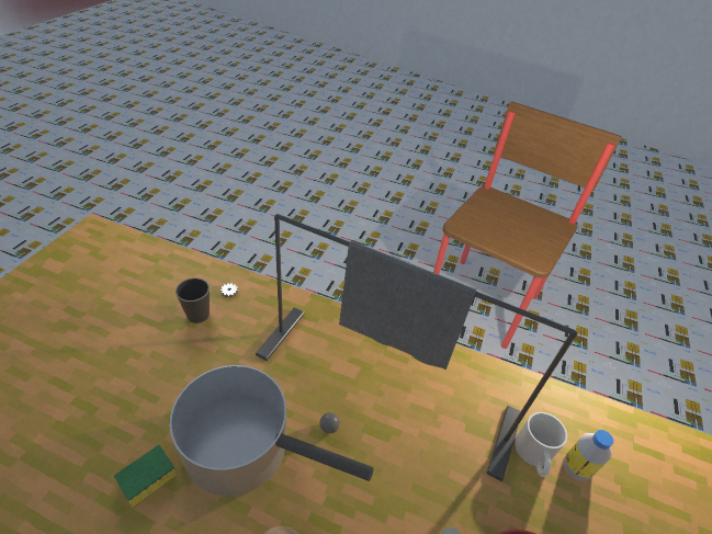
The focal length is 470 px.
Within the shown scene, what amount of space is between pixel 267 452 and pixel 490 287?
1771 millimetres

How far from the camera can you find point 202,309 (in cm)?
106.6

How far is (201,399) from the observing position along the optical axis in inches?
35.48

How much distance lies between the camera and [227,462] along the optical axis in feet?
2.831

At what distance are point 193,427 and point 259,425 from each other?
12.7 cm

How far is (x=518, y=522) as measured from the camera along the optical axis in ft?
2.762

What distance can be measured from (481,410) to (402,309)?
32.6 centimetres

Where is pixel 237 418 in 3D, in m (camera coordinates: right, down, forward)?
(-0.236, 0.302, 0.928)

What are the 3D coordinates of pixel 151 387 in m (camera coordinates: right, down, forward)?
(-0.426, 0.252, 0.963)

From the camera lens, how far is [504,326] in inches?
85.15

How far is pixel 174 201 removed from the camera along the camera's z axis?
2632 mm

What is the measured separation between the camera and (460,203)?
2845 millimetres

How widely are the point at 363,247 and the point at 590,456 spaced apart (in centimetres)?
55.0

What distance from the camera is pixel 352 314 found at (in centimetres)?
90.6

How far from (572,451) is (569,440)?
70mm

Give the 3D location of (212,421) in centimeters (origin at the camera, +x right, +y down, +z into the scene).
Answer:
(-28.4, 30.6, 91.7)

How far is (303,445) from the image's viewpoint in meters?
0.777
